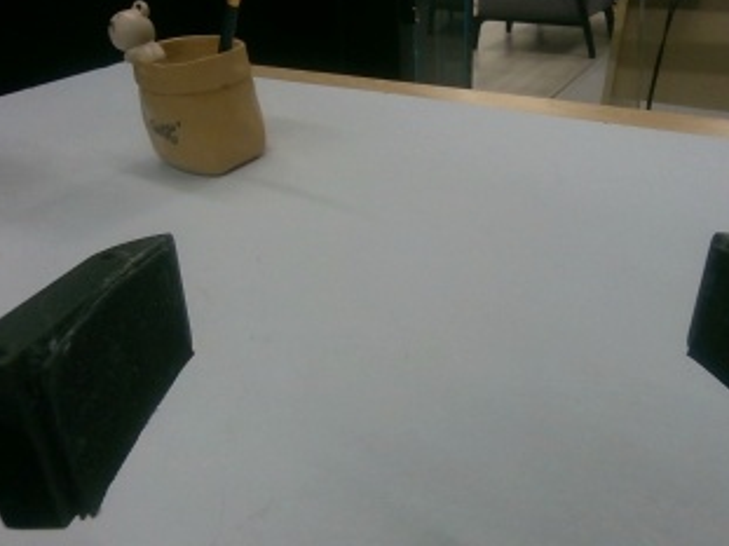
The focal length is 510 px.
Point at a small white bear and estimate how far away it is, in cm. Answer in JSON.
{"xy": [132, 29], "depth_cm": 31.8}
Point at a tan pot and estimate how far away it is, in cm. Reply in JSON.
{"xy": [200, 108], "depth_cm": 32.6}
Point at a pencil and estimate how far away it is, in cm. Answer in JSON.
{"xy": [228, 26], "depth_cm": 31.5}
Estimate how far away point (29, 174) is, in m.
0.376
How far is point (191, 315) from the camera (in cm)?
23.4
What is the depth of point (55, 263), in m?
0.276
